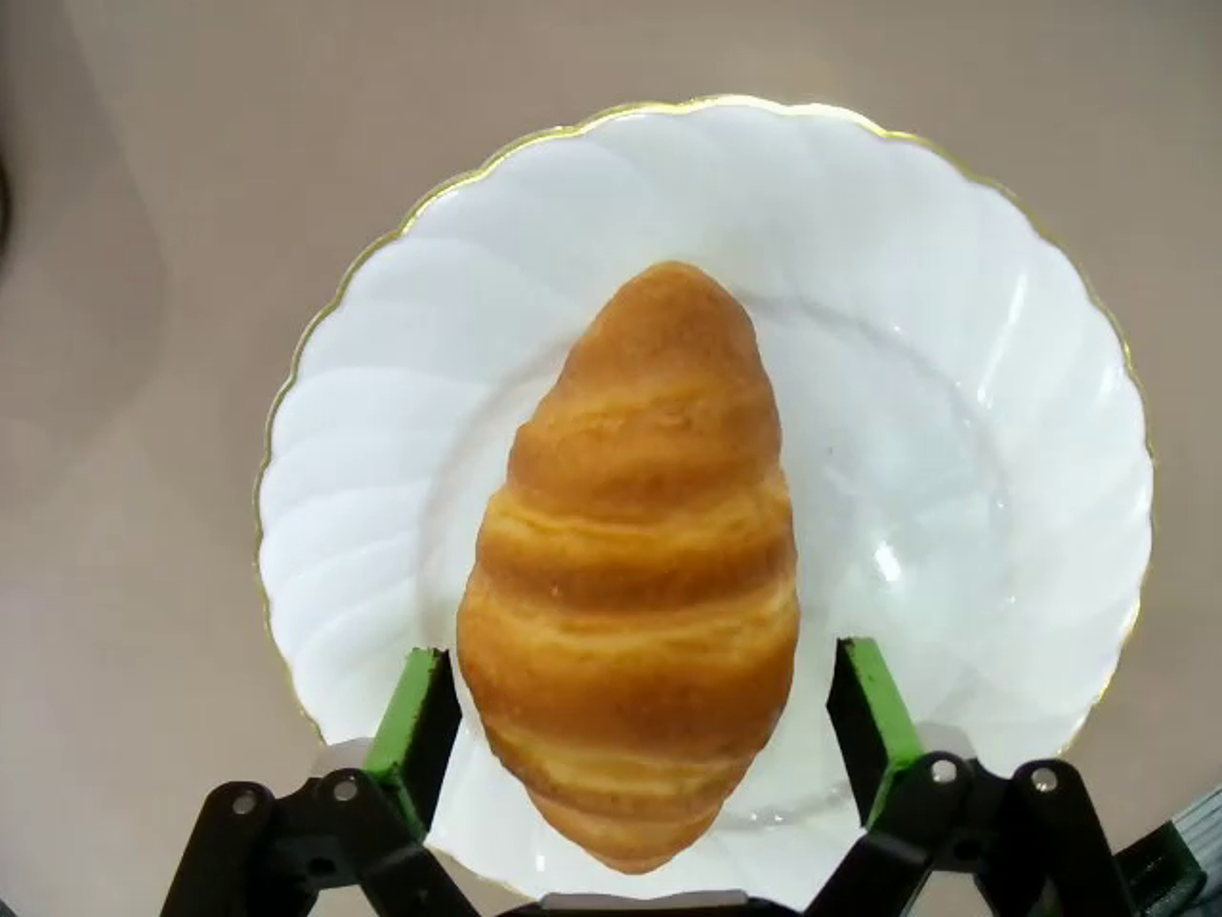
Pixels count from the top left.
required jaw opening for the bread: 0.061 m.
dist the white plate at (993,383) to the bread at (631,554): 0.086 m.
